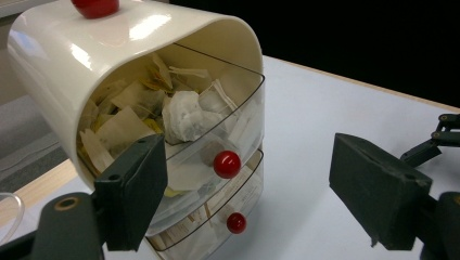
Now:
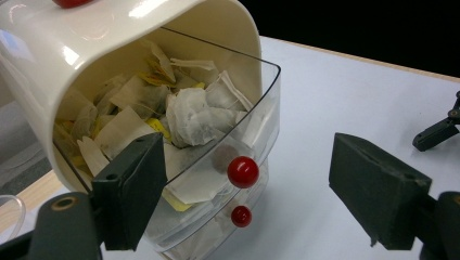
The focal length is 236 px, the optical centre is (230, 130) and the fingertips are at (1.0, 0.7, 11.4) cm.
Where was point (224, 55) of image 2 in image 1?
[217, 66]
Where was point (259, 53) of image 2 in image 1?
[261, 69]
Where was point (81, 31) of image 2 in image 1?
[103, 40]
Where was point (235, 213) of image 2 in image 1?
[231, 220]
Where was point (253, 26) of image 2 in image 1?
[257, 45]
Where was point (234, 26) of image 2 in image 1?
[240, 44]
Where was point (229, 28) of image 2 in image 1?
[234, 46]
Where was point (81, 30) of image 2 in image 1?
[103, 39]
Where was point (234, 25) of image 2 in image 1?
[240, 43]
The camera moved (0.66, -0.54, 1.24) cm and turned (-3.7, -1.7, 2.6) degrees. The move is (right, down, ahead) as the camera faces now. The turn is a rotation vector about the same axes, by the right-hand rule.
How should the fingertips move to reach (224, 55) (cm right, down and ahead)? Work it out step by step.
Same point in image 1: (217, 66)
Lens distortion: small
Corrected for the turn = (217, 66) rotated by (3.7, 1.7, -2.6) degrees = (221, 50)
Parallax in y = 50 - 55 = -5 px, too small to triangulate
Depth: about 17.2 cm
Right of the camera = (x - centre x) * depth / focal length = (224 - 230) * 17.2 / 236 = -0.4 cm
Down from the camera = (y - centre y) * depth / focal length = (55 - 130) * 17.2 / 236 = -5.5 cm
From the fingertips = (right, down, depth) - fingertips = (-0.4, -5.5, 17.2) - (1.0, 0.7, 11.4) = (-1.4, -6.2, 5.8) cm
Would closing now pinch that exact spot? no
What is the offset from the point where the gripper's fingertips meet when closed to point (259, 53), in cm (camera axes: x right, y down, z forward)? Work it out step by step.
Same point in image 1: (261, 69)
Lens distortion: small
Corrected for the turn = (261, 69) rotated by (3.7, 1.7, -2.6) degrees = (266, 51)
Parallax in x = 266 - 259 = 7 px, too small to triangulate
Depth: about 14.7 cm
Right of the camera = (x - centre x) * depth / focal length = (259 - 230) * 14.7 / 236 = 1.8 cm
Down from the camera = (y - centre y) * depth / focal length = (53 - 130) * 14.7 / 236 = -4.8 cm
From the fingertips = (right, down, depth) - fingertips = (1.8, -4.8, 14.7) - (1.0, 0.7, 11.4) = (0.8, -5.5, 3.3) cm
Would closing now pinch that exact spot? no
